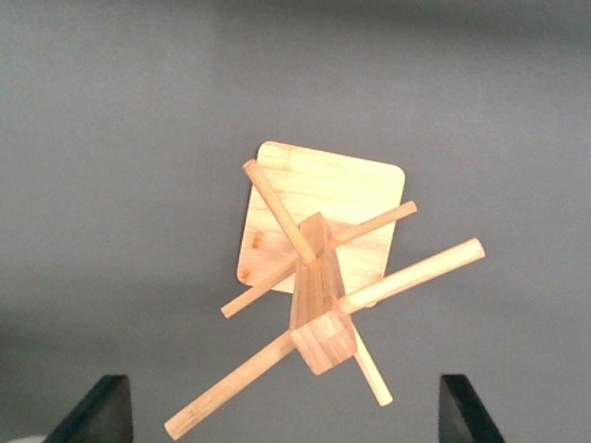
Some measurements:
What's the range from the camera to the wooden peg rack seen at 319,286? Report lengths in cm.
That's 29.9 cm.

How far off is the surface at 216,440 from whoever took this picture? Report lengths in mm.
Roughly 632 mm.

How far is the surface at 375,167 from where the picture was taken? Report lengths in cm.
The depth is 58.2 cm.

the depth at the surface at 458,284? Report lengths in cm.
Close to 60.5 cm.

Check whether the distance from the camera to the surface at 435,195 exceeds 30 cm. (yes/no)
yes

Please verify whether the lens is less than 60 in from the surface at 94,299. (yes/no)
yes

